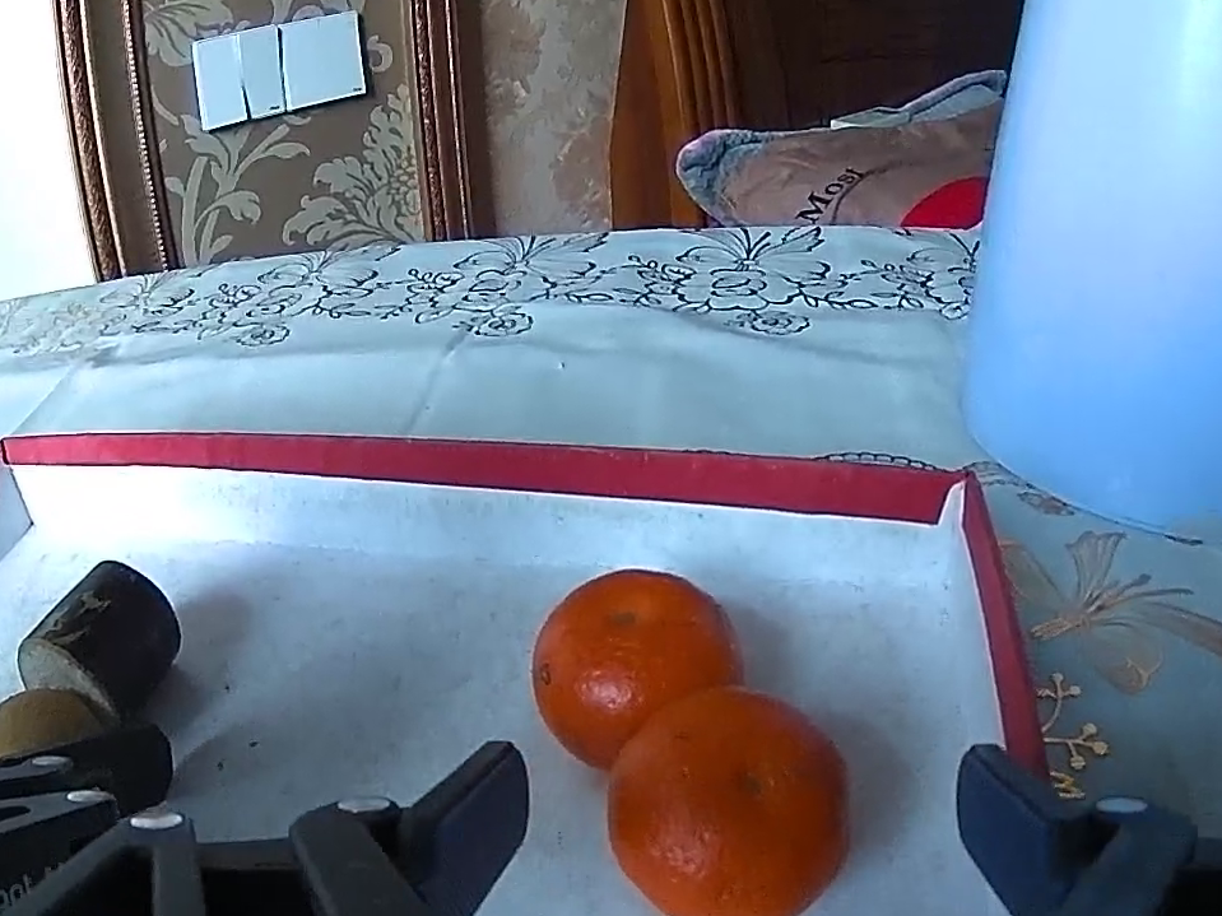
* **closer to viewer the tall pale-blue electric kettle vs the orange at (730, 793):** the orange
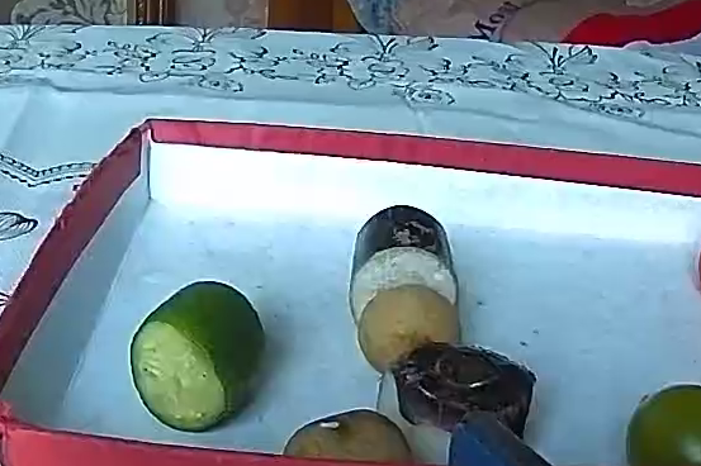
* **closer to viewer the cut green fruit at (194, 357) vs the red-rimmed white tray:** the cut green fruit
